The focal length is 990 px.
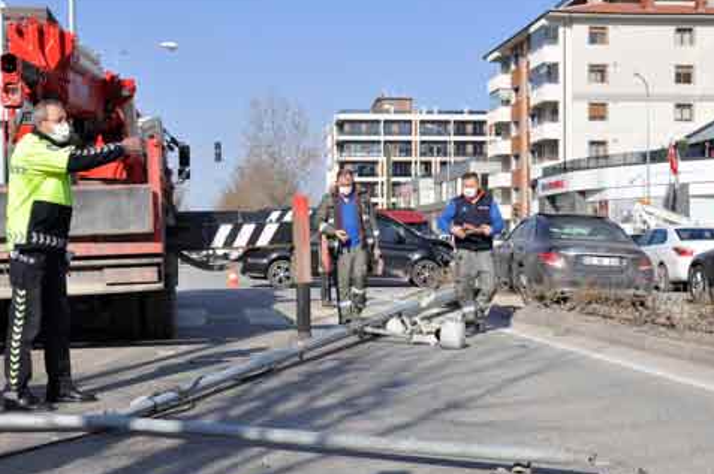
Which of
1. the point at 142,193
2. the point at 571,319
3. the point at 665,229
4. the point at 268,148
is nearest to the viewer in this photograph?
the point at 142,193

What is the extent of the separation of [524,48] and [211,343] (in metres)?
70.2

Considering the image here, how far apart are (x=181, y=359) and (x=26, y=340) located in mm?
2622

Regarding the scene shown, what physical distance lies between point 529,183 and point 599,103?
8357mm

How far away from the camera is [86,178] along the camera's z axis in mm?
10290

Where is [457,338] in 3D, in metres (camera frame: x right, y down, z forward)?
(0.96, 0.98, 9.52)

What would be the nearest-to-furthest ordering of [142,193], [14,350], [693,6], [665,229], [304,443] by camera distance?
[304,443], [14,350], [142,193], [665,229], [693,6]

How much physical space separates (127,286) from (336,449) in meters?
4.06

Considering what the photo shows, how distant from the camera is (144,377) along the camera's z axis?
7.51 metres

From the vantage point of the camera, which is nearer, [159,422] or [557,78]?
[159,422]

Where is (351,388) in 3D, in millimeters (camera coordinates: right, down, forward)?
(-43, 1093, 7165)

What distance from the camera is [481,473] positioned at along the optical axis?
4691 millimetres

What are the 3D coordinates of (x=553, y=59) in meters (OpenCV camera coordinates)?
(13.97, -12.69, 70.98)

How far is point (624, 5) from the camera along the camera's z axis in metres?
75.5

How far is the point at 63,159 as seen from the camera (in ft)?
19.8

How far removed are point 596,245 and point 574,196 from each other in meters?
52.3

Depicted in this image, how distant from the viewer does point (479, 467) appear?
4797 mm

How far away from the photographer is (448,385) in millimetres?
7361

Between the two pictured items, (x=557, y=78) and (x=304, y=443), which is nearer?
(x=304, y=443)

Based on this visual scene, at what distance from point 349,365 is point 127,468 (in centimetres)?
384

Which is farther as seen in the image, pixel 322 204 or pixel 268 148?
pixel 268 148

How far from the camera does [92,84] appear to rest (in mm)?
10785

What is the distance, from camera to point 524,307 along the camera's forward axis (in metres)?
12.5
